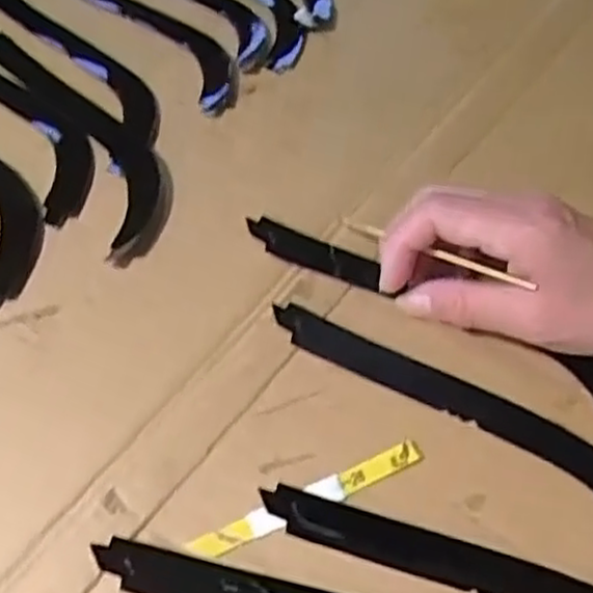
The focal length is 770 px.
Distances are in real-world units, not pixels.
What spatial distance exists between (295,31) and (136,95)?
113 millimetres

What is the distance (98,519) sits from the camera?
300 millimetres

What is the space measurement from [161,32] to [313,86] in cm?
10.3

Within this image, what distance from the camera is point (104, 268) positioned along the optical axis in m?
0.372

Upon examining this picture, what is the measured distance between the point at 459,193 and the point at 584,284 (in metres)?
0.063

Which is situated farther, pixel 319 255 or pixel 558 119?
pixel 558 119

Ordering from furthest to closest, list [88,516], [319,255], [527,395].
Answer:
[319,255], [527,395], [88,516]

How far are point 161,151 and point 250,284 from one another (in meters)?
0.105

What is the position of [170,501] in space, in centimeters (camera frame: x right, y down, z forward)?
(-4.9, 8.0, 30.5)

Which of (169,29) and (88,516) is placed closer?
(88,516)

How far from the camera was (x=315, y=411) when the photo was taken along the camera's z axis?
0.329 m

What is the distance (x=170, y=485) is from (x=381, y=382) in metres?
0.099

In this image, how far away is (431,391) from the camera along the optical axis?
0.335 meters

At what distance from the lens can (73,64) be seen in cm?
47.0

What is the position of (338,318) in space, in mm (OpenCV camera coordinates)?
(19, 10, 357)

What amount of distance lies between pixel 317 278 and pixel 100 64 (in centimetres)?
20.5

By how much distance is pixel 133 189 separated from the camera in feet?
1.297

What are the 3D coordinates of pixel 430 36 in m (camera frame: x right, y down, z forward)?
(0.092, -0.179, 0.526)

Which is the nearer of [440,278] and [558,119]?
[440,278]

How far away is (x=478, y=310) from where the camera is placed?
33.5 centimetres

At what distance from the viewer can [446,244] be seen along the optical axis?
0.331m

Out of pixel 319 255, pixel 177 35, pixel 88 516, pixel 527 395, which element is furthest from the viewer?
pixel 177 35

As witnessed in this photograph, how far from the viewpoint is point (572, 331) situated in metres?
0.316
